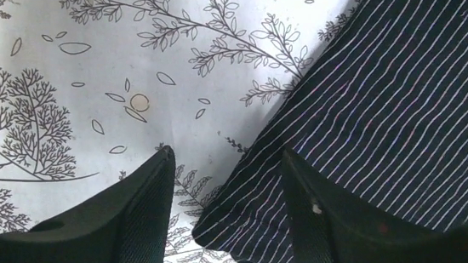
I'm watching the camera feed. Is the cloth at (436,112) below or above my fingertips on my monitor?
In the camera image, the cloth at (436,112) is above the fingertips.

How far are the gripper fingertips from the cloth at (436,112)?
The gap is 0.095 metres.

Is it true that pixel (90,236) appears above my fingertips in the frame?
No.

